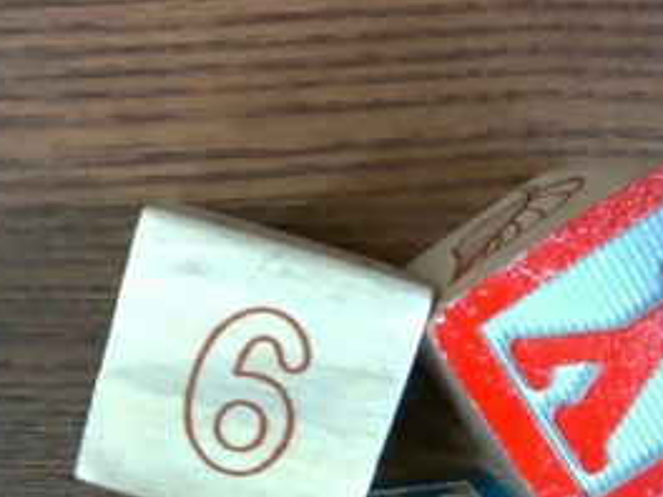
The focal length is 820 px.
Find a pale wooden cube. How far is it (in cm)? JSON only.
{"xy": [264, 322], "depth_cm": 8.1}
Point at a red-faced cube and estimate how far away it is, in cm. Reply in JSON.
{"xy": [616, 360], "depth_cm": 8.1}
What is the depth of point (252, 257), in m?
0.08
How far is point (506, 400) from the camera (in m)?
0.08
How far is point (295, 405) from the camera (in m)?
0.08
